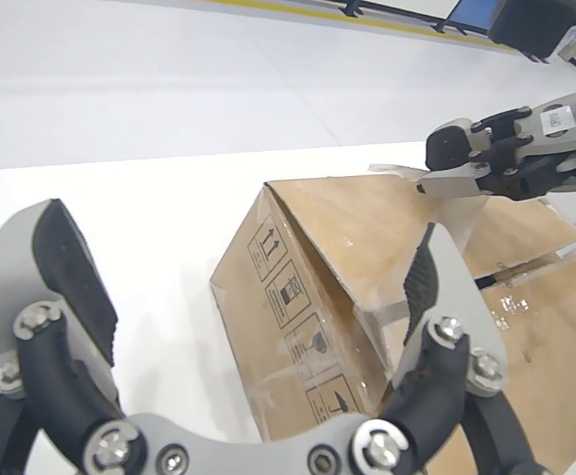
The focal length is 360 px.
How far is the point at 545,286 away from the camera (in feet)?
1.01

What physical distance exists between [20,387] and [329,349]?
17.6 centimetres

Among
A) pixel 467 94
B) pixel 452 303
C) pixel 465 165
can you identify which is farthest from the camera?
pixel 467 94

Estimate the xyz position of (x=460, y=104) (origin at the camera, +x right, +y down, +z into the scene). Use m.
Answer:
(1.315, -1.018, 2.808)

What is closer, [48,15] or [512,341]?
[512,341]

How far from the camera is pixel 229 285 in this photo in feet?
1.09

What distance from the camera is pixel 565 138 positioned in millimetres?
234

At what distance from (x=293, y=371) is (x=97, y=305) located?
185mm

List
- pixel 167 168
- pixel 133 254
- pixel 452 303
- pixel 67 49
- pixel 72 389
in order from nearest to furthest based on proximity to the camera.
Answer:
pixel 72 389
pixel 452 303
pixel 133 254
pixel 167 168
pixel 67 49

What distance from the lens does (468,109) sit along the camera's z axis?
9.278 feet

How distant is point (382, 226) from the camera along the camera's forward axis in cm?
27.5

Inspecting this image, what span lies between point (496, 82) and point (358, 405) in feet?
13.89

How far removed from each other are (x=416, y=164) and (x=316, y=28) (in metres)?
2.33

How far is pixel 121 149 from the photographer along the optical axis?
1.21 m

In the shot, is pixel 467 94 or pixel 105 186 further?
pixel 467 94

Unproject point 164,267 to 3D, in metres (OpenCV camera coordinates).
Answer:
(-0.127, 0.032, 0.365)

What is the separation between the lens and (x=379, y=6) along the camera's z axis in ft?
10.37

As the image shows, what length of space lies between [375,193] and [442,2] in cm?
424.1

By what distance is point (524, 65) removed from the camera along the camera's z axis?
4.53m

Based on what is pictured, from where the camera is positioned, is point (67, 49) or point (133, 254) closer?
point (133, 254)

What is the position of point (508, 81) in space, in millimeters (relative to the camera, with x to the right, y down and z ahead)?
(2281, -1609, 3779)

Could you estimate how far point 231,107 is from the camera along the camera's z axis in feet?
5.29

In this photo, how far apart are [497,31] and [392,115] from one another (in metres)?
2.19
